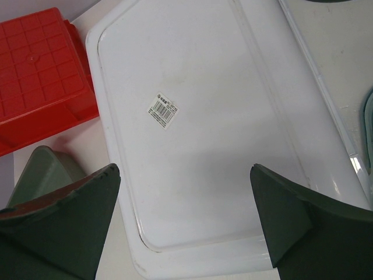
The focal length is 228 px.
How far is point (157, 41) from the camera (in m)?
0.272
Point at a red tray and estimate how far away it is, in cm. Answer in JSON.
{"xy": [35, 64], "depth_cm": 47.1}
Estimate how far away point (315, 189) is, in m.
0.184
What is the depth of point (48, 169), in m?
0.599
